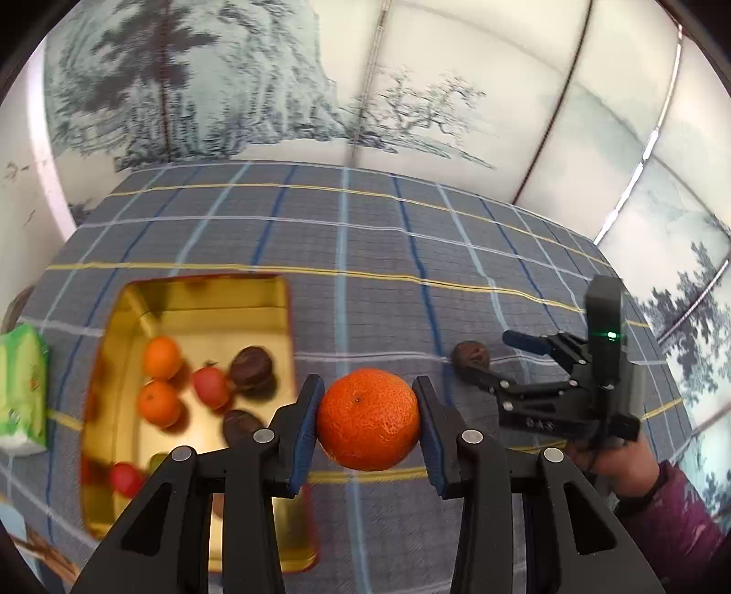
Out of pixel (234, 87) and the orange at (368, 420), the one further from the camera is pixel (234, 87).
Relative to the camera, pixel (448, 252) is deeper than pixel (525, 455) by 13.4 inches.
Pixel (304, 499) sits 6.8 inches from the camera.
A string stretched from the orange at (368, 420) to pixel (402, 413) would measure 0.5 inches.
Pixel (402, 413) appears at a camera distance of 3.5 inches.
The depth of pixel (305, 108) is 20.5 inches.
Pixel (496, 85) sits 18.4 inches from the camera.
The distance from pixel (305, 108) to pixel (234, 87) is 7.2 inches.
